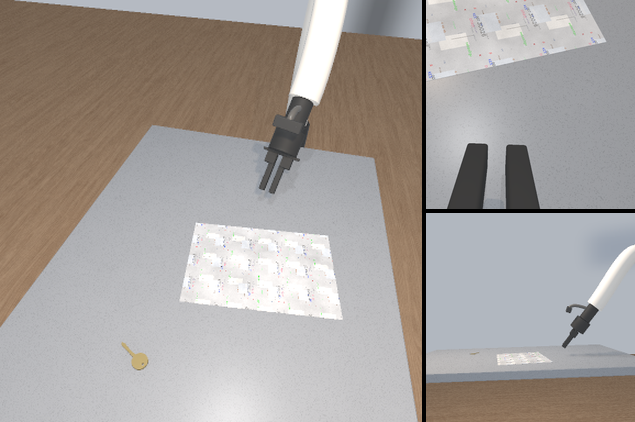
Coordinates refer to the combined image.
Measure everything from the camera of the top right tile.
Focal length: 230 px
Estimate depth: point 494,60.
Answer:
22.0 cm
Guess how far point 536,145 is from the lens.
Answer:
19.9 cm
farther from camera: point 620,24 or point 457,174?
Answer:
Point 620,24
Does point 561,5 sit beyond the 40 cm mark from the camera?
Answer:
No
